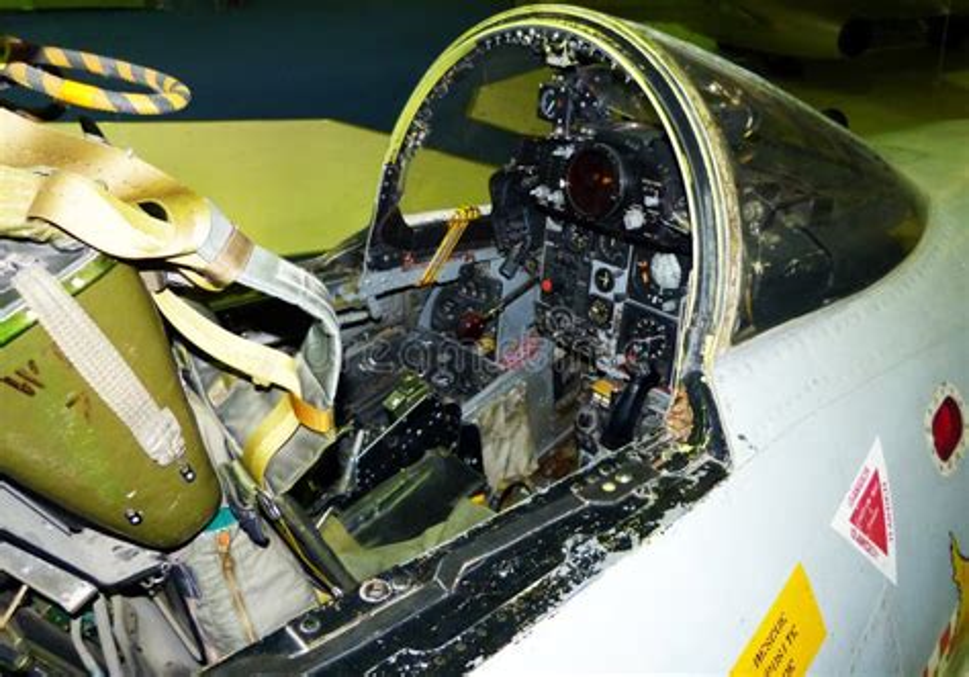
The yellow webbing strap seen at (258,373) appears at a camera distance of 1.20 m.
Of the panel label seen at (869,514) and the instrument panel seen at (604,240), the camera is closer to the panel label.
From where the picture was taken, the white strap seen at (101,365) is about 1.08 m away.
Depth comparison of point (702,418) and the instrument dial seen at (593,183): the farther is the instrument dial seen at (593,183).
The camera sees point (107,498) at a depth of 1.15 m.
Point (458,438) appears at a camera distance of 1.90 m.
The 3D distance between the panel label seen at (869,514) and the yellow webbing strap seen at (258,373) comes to 0.80 m.
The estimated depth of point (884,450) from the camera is 1.40 m.
